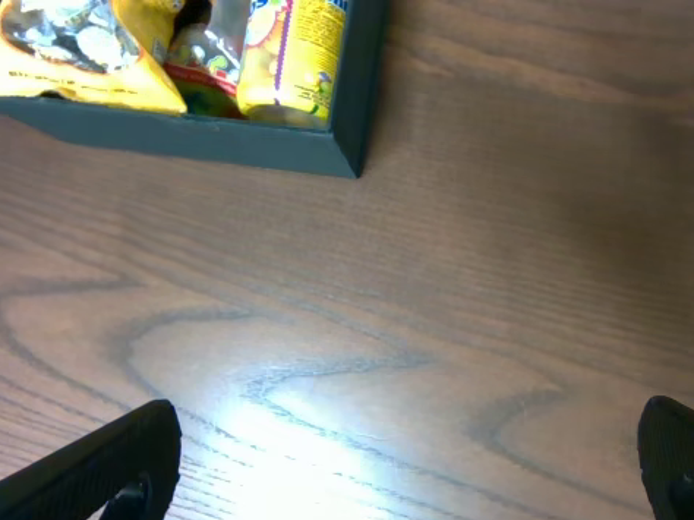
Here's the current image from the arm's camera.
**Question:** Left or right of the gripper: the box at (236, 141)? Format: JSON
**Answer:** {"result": "left"}

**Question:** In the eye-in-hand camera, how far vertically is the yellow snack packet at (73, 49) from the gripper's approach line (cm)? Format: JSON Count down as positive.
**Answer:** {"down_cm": -7.0}

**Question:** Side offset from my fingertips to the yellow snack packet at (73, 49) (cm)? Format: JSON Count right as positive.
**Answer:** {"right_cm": -16.9}

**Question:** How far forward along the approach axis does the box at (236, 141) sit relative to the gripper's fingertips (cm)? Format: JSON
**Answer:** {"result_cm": 18.9}

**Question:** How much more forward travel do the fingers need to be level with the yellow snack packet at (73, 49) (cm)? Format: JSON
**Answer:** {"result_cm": 19.1}

